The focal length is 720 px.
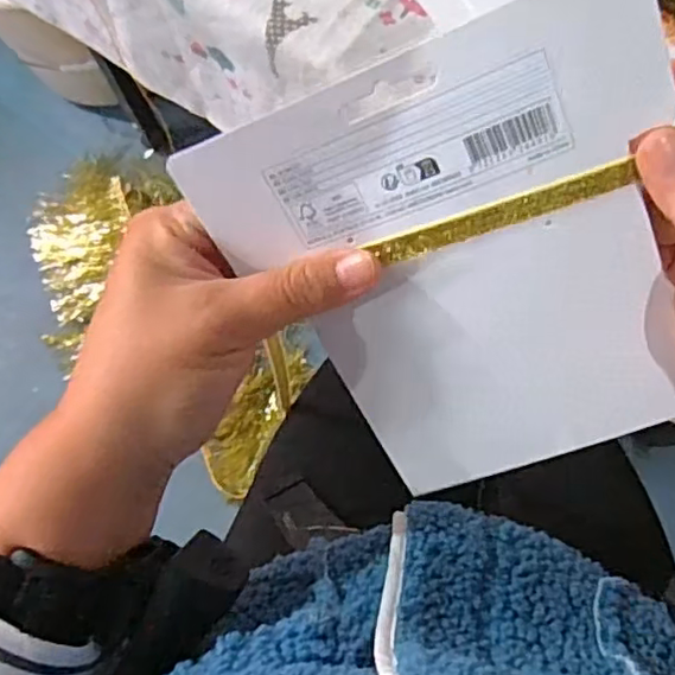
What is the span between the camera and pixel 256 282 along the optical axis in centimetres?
25.2

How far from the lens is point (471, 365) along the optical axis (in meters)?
0.281

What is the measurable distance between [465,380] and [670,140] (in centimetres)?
11.6

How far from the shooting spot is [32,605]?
268mm

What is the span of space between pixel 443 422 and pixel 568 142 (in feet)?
0.417

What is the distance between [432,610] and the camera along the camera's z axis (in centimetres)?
28.7

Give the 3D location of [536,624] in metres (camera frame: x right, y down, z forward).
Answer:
(0.085, 0.121, 0.296)

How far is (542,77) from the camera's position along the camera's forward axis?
216 mm

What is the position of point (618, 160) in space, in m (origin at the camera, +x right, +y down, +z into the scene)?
(0.092, -0.057, 0.227)

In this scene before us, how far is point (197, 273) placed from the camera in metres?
0.267

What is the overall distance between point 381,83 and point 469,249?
0.212 ft

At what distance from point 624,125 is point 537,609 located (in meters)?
0.200

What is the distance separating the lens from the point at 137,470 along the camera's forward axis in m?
0.270

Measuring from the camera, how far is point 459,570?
30.5 centimetres

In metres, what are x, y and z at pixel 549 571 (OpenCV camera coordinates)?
(0.098, 0.106, 0.319)

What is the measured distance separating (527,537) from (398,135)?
19.8 cm

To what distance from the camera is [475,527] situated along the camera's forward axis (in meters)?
0.323
